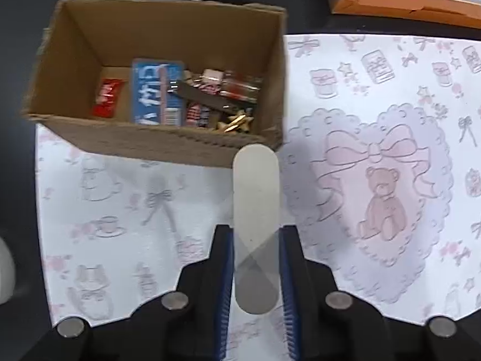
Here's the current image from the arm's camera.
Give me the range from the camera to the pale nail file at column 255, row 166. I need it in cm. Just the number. 12
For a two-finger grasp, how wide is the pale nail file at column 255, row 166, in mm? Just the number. 16
